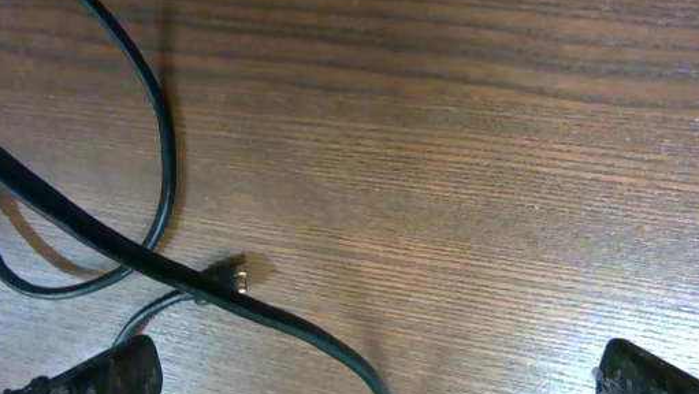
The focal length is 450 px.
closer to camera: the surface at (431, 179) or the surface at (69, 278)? the surface at (431, 179)
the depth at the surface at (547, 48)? 0.160 m
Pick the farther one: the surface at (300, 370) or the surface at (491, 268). the surface at (300, 370)
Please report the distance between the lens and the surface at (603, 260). 0.161 m
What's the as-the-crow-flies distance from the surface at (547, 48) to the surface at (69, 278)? 0.246 m
